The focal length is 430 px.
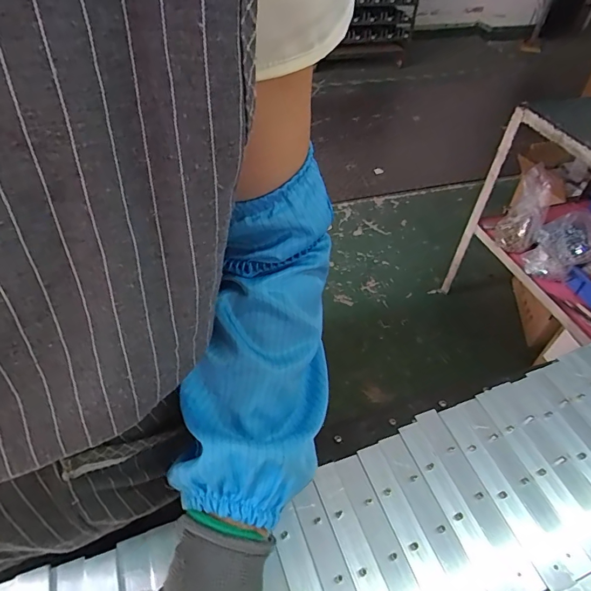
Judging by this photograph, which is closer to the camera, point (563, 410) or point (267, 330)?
point (267, 330)

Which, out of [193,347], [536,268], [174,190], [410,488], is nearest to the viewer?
[174,190]

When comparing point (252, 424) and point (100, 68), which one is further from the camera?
point (252, 424)

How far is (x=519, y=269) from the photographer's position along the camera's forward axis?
4.298 ft

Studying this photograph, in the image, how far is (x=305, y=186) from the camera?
0.959 ft

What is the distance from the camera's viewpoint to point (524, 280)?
1289 millimetres

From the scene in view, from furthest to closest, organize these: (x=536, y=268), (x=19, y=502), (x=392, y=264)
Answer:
(x=392, y=264), (x=536, y=268), (x=19, y=502)

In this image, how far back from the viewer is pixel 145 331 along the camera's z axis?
0.612 feet

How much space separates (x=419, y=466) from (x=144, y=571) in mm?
257

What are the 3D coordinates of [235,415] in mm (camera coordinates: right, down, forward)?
(-41, 82, 294)

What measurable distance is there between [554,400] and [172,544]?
0.406 m

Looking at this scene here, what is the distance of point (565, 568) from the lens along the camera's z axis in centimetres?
35.5

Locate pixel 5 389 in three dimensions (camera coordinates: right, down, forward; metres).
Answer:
(-0.123, 0.040, 0.182)

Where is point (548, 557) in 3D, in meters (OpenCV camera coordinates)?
(0.212, 0.219, 0.360)

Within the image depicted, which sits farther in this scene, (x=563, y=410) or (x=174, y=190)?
(x=563, y=410)

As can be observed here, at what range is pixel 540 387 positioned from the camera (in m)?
0.471

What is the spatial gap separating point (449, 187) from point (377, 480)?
225.3 cm

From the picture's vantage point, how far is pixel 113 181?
147 mm

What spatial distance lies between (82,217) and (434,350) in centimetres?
153.3

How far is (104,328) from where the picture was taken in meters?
0.179

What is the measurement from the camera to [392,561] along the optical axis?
0.360 meters

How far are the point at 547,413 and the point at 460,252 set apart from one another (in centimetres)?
126.9

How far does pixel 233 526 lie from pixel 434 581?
0.193 metres
